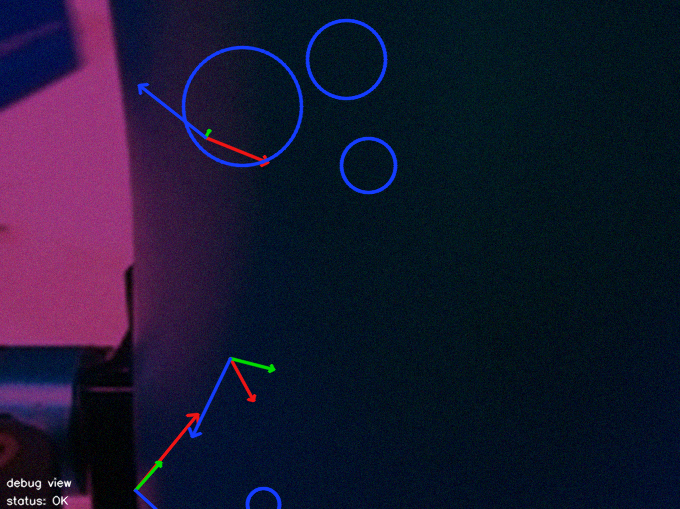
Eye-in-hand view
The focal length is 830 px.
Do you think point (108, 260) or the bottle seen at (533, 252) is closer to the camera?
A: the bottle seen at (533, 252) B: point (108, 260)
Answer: A
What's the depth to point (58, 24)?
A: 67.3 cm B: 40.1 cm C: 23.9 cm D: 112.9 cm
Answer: B
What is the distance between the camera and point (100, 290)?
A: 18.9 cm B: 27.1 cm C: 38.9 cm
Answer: B
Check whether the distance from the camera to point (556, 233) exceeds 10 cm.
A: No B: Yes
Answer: A
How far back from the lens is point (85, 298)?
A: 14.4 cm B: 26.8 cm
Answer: B
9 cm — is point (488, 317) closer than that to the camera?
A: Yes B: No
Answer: A
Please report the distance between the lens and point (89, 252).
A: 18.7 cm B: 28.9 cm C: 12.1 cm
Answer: B
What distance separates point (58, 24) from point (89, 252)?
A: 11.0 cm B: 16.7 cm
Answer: B
